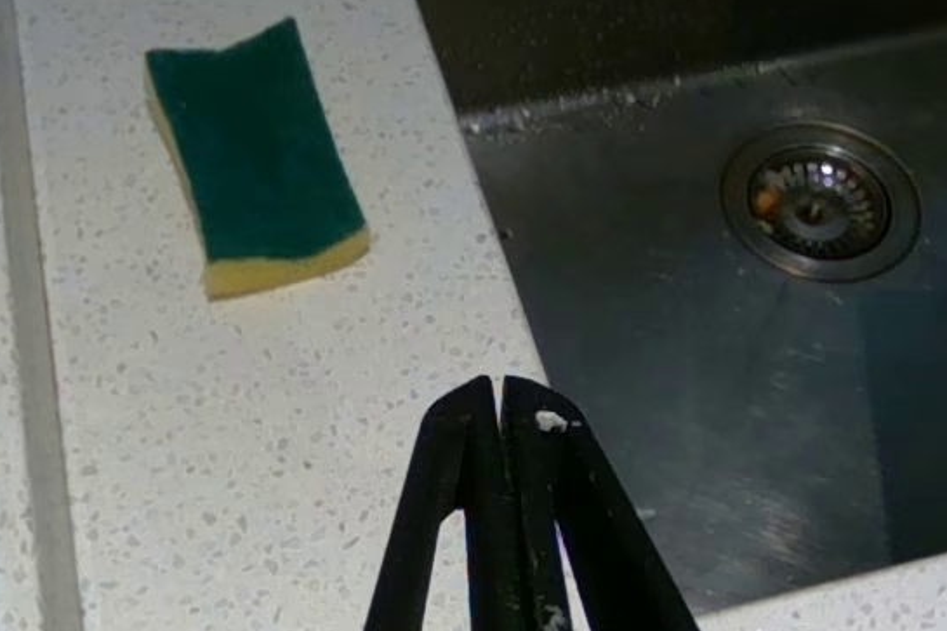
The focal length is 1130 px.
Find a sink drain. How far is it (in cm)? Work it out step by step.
Position in the image: (821, 199)
Edge pixels: (723, 201), (916, 201)
Size in pixels = 916 - 723 = 193 px
Physical size: about 11.7 cm
Distance = focal length * physical size / size in pixels = 1130 * 11.7 / 193 = 68.5 cm
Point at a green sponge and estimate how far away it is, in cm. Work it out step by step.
Position in the image: (235, 94)
Edge pixels: (185, 176), (330, 136)
Size in pixels = sqrt((330 - 185)^2 + (176 - 136)^2) = 150 px
Physical size: about 4.9 cm
Distance = focal length * physical size / size in pixels = 1130 * 4.9 / 150 = 36.9 cm
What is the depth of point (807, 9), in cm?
69.7
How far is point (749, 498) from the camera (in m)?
0.585
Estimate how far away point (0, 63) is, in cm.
37.8
